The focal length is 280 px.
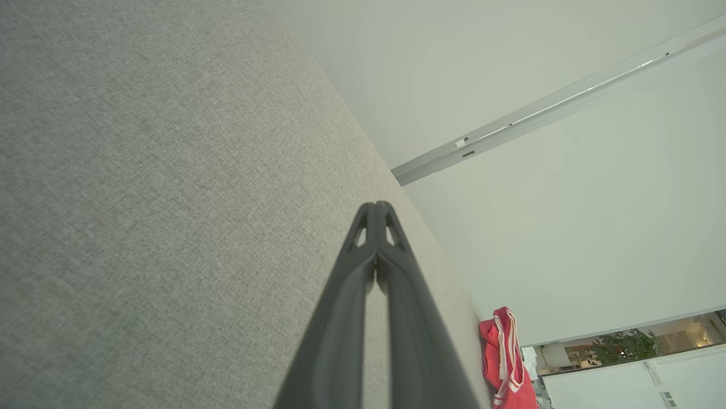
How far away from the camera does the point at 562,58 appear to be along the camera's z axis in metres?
0.62

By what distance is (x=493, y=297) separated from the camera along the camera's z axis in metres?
1.11

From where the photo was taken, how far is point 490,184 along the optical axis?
85.0 cm

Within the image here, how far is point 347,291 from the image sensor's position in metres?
0.07

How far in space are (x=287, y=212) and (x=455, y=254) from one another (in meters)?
0.91

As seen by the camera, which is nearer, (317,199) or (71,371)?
(71,371)

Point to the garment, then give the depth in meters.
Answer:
(504, 363), 0.518 meters

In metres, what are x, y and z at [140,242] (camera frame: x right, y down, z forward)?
(-0.120, 0.025, 0.145)

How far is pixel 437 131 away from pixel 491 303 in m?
0.79

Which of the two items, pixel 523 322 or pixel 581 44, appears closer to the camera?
pixel 581 44

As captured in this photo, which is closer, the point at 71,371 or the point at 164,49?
the point at 71,371

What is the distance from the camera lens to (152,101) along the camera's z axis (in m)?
0.17

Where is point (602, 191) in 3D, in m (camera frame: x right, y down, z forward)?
(0.708, -0.011, 0.800)

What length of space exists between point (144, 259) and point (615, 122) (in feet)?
3.18

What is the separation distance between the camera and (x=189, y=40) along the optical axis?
0.716 feet

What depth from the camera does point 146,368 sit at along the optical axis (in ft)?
0.43

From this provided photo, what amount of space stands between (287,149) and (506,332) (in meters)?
0.59

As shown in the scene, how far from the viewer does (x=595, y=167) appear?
2.516 ft
